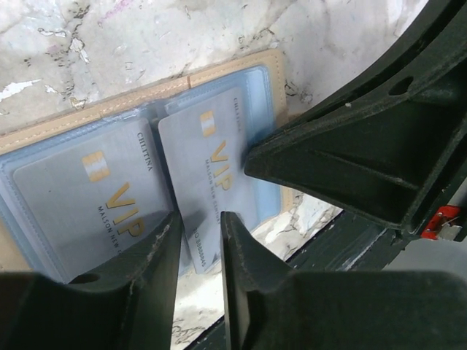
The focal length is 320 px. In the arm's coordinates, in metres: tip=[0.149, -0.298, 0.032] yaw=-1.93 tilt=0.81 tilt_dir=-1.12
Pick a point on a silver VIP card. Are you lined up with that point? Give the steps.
Silver VIP card: at (202, 131)
Spot straight below the gripper: (190, 211)
Error right in the picture: about 0.009 m
Error up in the picture: about 0.039 m
Picture right, in the arm's axes = (cos(yaw), sin(yaw)) = (cos(-1.93), sin(-1.93)) = (-0.352, -0.936)
Picture up, in the arm's axes = (-sin(yaw), cos(yaw)) = (0.936, -0.352)
Move = error right * picture right + error up * picture up = 0.009 * (-0.352, -0.936) + 0.039 * (0.936, -0.352) = (0.033, -0.022) m
Target = tip + move = (0.149, -0.298) + (0.033, -0.022) = (0.182, -0.320) m
Distance to move = sqrt(0.033^2 + (-0.022)^2) = 0.040 m
Lined up (within 0.02 m)? 0.040 >= 0.02, so no
